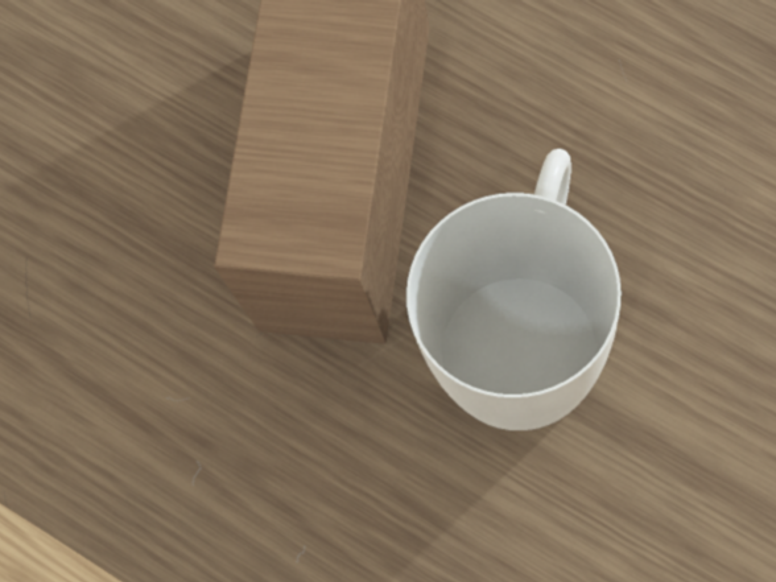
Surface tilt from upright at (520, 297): 90°
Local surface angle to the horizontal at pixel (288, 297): 90°
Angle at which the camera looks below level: 71°
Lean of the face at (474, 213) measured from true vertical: 1°
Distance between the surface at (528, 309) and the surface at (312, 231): 5 in
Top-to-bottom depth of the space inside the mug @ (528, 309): 4 in
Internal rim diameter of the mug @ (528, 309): 3 in
